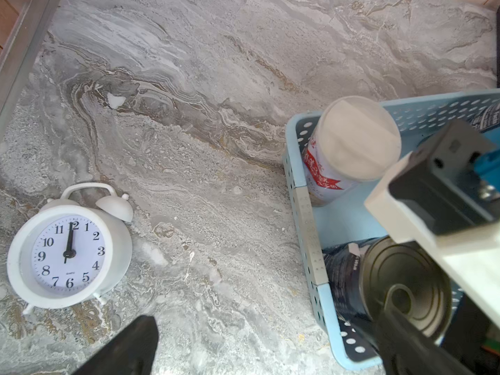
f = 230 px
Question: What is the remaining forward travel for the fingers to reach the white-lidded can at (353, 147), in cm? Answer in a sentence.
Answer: Only counting the approach direction, the white-lidded can at (353, 147) is forward of the fingertip plane by 10.6 centimeters.

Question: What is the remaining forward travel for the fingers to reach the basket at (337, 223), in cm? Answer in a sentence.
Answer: Only counting the approach direction, the basket at (337, 223) is forward of the fingertip plane by 17.5 centimeters.

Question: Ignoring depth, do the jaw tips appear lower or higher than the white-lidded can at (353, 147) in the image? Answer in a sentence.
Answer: In the image, the jaw tips appear lower than the white-lidded can at (353, 147).

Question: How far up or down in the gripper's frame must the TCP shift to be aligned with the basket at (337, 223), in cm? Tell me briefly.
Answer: You'd move 7.9 centimeters down.

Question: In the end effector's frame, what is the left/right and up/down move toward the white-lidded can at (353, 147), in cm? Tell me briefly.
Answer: Shift 6.4 centimeters right and 3.3 centimeters up.

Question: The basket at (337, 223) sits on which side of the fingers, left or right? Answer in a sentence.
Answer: To grasp the basket at (337, 223), the jaws have to slide right.

